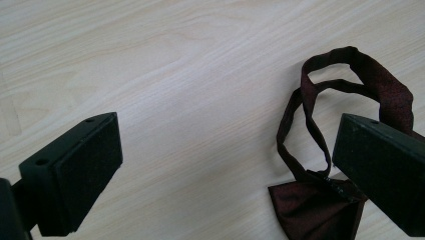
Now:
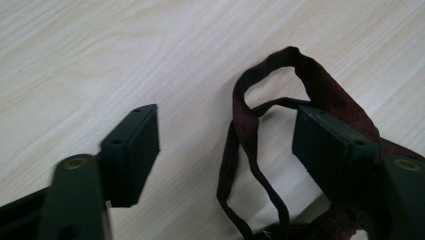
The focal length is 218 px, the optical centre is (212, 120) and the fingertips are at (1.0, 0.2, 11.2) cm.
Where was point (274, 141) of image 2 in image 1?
[322, 116]
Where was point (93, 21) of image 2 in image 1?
[201, 2]
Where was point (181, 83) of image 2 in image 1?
[258, 58]
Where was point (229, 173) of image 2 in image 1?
[285, 129]
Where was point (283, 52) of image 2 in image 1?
[343, 49]
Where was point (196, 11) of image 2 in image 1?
[279, 10]
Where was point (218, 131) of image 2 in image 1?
[280, 98]
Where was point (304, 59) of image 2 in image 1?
[361, 56]
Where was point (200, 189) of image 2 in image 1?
[260, 136]
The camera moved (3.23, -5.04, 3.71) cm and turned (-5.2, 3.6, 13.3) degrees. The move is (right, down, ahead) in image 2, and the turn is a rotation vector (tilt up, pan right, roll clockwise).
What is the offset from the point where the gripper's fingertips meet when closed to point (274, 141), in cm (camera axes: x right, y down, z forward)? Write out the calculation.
Same point in image 1: (322, 116)
Lens distortion: small
Corrected for the turn = (322, 116) rotated by (5.2, -3.6, -13.3) degrees = (300, 73)
Shift in y = 73 − 141 = -68 px
Pixels from centre = 73 − 120 = -47 px
Depth = (focal length × move down − pixels from centre × move ahead) ÷ shift = (218 × (-5.04) − (-47) × 3.71) ÷ (-68) = (-1098.72 − (-174.37)) ÷ (-68) = -924.35 ÷ (-68) = 13.6 cm
Right of the camera = (x − centre x) × depth ÷ focal length = (274 − 212) × 13.6 ÷ 218 = 3.9 cm
Down from the camera = (y − centre y) × depth ÷ focal length = (141 − 120) × 13.6 ÷ 218 = 1.3 cm
Offset = (right, down, depth) − fingertips = (3.9, 1.3, 13.6) − (1.0, 0.2, 11.2) = (2.9, 1.1, 2.4) cm
If I closed now, would that point be between the fingertips? no
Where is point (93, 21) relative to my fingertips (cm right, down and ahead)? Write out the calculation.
Same point in image 1: (201, 2)
Lens distortion: small
Corrected for the turn = (201, 2) rotated by (5.2, -3.6, -13.3) degrees = (155, -18)
Shift in x = 155 − 93 = 62 px
Pixels from centre = 155 − 212 = -57 px
Depth = (focal length × move right − pixels from centre × move ahead) ÷ shift = (218 × 3.23 − (-57) × 3.71) ÷ 62 = (704.14 − (-211.47)) ÷ 62 = 915.61 ÷ 62 = 14.8 cm
Right of the camera = (x − centre x) × depth ÷ focal length = (93 − 212) × 14.8 ÷ 218 = -8.1 cm
Down from the camera = (y − centre y) × depth ÷ focal length = (21 − 120) × 14.8 ÷ 218 = -6.7 cm
Offset = (right, down, depth) − fingertips = (-8.1, -6.7, 14.8) − (1.0, 0.2, 11.2) = (-9.1, -6.9, 3.6) cm
If I closed now, would that point be between the fingertips? no
